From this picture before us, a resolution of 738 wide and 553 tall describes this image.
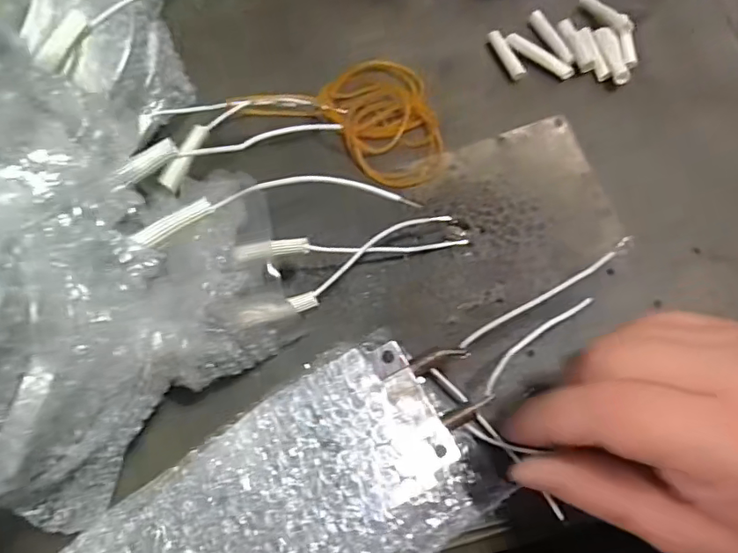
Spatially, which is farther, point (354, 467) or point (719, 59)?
point (719, 59)

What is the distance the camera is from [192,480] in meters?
0.207

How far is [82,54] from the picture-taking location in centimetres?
23.4

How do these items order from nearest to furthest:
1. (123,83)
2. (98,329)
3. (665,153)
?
(98,329) < (123,83) < (665,153)

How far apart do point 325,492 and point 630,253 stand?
192 millimetres

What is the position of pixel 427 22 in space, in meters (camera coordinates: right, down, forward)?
(0.036, -0.156, 0.330)

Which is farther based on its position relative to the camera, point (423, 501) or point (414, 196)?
point (414, 196)

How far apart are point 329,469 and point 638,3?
13.12 inches

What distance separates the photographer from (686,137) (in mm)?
299

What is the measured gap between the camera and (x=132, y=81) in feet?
0.806

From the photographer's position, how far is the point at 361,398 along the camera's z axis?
22.0 cm

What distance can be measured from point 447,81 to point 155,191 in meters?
0.183

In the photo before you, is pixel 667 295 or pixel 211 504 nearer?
pixel 211 504

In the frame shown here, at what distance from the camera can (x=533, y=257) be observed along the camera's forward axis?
0.883 ft

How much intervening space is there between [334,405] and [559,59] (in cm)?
23.8

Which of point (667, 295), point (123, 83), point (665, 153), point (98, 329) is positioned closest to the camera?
point (98, 329)

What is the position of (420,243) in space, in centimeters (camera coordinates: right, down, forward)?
(2.7, -1.7, 27.2)

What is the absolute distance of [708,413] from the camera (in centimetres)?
15.5

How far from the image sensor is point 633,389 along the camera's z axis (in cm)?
16.7

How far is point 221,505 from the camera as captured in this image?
0.203 meters

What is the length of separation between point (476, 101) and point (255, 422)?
0.715ft

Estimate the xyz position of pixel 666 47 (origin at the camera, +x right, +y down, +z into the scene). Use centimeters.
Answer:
(18.0, -13.8, 32.5)

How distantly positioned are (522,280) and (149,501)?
19.4 centimetres
